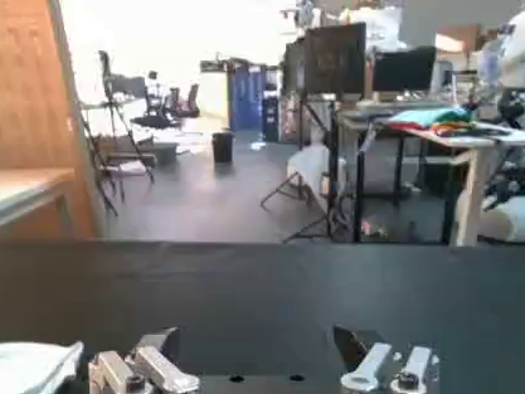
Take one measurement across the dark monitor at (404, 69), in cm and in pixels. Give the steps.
True span ≈ 36.7 cm
Edge pixels: (404, 52), (404, 91)
Apparent span = 91 − 52 = 39 px
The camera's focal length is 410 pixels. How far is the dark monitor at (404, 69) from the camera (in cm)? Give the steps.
Distance from the camera = focal length × true span / apparent span = 410 × 36.7 / 39 = 385.8 cm
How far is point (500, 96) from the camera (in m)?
2.612
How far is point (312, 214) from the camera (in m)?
3.298
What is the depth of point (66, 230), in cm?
130.4
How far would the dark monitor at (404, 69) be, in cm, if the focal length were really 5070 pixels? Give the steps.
Distance from the camera = focal length × true span / apparent span = 5070 × 36.7 / 39 = 4771.0 cm
